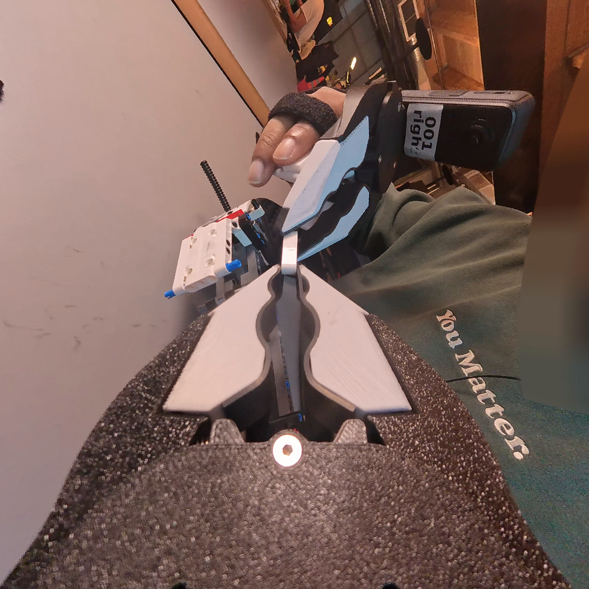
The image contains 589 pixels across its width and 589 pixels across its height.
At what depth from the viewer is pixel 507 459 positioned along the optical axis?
0.652 ft

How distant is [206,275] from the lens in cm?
15.3

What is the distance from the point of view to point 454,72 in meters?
4.758

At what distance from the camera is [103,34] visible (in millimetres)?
247

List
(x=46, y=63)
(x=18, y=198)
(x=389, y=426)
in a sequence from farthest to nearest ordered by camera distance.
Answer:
(x=46, y=63)
(x=18, y=198)
(x=389, y=426)

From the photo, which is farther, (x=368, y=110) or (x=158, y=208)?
(x=158, y=208)

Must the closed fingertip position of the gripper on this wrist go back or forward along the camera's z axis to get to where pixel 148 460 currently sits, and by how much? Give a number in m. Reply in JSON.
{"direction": "back", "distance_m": 0.099}

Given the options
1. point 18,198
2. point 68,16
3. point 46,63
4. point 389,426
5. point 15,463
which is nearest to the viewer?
point 389,426

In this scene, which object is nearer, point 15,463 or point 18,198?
point 15,463

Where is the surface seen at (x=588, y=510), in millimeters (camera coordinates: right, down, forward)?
(207, 152, 174)

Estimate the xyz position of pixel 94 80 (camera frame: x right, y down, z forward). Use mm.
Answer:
(-175, -187, 215)

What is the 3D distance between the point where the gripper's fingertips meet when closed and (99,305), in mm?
123

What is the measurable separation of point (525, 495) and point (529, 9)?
4675 millimetres

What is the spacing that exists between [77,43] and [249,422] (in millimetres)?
343

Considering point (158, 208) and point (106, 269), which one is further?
point (158, 208)

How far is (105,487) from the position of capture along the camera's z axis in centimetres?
5.0

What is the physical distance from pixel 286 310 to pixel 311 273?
182mm

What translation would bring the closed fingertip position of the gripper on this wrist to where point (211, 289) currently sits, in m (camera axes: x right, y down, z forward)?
(-0.072, 0.010, 0.063)

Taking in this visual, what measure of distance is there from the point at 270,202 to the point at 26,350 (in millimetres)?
328

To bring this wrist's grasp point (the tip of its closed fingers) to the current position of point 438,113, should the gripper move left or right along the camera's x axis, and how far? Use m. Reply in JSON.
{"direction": "right", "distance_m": 0.106}

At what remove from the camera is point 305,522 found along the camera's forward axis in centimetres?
4.3

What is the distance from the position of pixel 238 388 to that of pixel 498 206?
41.7cm

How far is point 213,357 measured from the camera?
0.079 m

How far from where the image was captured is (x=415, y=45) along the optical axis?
3.230m

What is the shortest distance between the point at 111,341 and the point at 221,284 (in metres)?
0.077

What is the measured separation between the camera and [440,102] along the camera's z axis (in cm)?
17.7

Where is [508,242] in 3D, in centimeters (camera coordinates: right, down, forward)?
(26.0, -6.3, 30.1)
